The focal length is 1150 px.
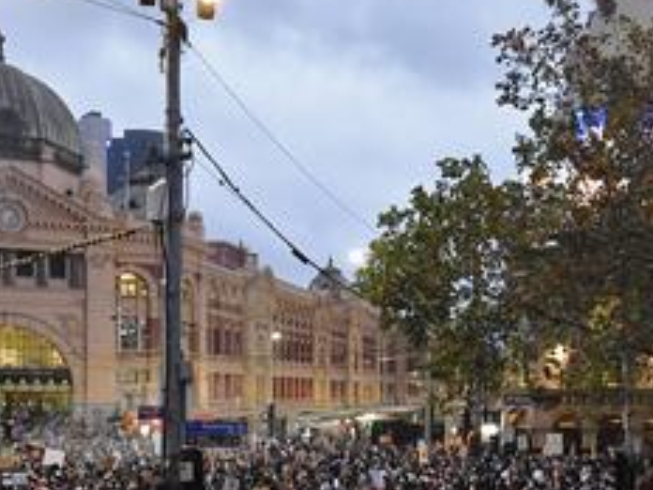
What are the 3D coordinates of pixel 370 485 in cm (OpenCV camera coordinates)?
(89, 498, 2355)

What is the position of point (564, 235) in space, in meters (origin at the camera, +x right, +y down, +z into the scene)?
(3.14, -0.11, 15.73)

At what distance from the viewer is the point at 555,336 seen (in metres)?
19.6

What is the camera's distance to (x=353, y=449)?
42.3 meters

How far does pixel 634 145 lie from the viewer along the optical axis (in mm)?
16002

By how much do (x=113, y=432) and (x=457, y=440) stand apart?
17387mm

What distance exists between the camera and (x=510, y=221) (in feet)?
61.0

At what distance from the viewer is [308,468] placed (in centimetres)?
3142

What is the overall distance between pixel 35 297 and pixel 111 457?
1695 inches

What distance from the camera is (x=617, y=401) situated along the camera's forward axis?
34.1 meters

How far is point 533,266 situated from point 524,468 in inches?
652

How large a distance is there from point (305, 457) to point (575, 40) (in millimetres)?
22349

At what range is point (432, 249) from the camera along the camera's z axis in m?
26.7

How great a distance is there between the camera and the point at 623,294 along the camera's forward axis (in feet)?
50.1

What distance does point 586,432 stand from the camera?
52719mm

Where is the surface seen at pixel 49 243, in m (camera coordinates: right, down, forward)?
(-19.06, -0.11, 77.49)
